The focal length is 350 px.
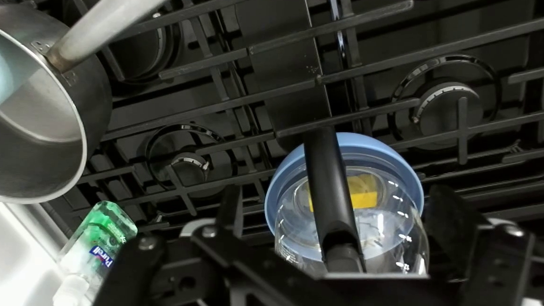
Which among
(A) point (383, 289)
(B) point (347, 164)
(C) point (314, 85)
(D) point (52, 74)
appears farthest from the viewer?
(C) point (314, 85)

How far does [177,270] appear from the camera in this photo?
0.111 metres

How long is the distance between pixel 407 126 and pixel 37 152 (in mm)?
452

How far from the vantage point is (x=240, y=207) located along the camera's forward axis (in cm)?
14.5

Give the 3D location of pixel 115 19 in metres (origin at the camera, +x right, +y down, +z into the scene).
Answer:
(-0.114, -0.097, 0.252)

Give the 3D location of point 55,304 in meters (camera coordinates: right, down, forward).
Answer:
(-0.236, 0.166, 0.375)

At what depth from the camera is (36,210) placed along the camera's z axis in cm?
54.9

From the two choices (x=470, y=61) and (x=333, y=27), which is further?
(x=470, y=61)

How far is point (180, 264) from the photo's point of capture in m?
0.110

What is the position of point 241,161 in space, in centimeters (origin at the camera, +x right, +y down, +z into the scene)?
(-4.2, 1.1, 46.7)

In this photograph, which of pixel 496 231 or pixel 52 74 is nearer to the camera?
pixel 496 231

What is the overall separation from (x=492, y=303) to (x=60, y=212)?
56.4cm

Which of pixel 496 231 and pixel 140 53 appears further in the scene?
pixel 140 53

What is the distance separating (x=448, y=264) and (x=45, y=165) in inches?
21.20

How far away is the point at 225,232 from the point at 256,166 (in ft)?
1.120

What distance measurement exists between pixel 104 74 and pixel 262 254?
0.337 metres

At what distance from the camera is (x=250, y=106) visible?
0.423 m

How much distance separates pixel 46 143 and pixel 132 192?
0.126 meters

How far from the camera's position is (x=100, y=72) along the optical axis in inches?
13.93

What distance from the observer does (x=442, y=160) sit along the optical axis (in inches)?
17.68

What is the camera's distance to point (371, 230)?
0.306 metres

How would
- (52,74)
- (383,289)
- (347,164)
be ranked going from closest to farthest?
(383,289)
(52,74)
(347,164)

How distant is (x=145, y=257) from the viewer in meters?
0.100
